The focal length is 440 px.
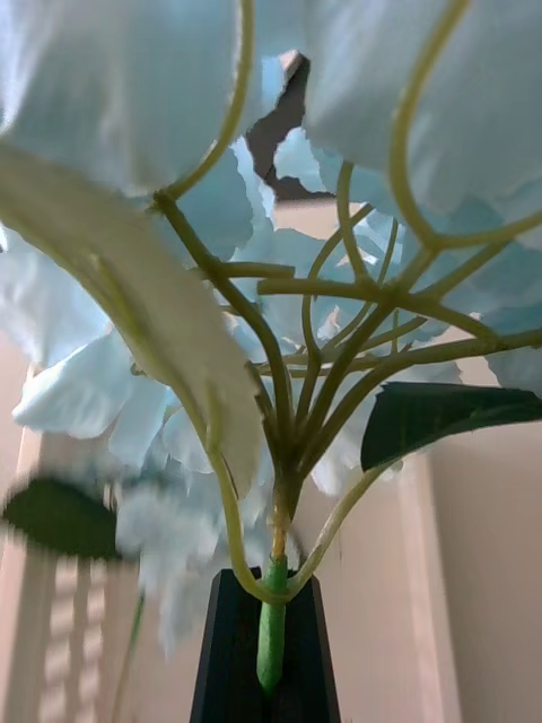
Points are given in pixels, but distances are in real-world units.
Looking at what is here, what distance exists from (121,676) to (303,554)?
164mm

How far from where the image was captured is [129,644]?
0.337m

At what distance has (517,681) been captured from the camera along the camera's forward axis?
1.018 feet

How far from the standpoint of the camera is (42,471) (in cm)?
27.9

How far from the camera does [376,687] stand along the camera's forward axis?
1.020 feet

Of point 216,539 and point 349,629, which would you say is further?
point 349,629

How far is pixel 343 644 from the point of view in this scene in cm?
32.2

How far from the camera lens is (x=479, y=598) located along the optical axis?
1.078 feet

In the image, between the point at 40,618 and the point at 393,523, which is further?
the point at 393,523

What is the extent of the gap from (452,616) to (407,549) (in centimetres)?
5.7

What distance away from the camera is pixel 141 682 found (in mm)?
327

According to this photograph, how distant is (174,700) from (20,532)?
0.587 feet

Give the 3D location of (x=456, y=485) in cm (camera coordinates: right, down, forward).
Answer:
(15.2, 10.0, 35.6)

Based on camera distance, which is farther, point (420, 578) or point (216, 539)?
point (420, 578)

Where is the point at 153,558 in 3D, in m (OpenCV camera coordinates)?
(-0.068, 0.116, 0.259)

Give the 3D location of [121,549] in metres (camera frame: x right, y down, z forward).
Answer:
(-0.086, 0.111, 0.259)

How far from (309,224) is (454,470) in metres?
0.269

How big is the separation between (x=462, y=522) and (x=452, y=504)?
0.049 ft

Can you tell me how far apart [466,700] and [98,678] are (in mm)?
267

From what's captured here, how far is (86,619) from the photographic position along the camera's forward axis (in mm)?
323

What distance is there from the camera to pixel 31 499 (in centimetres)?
26.3
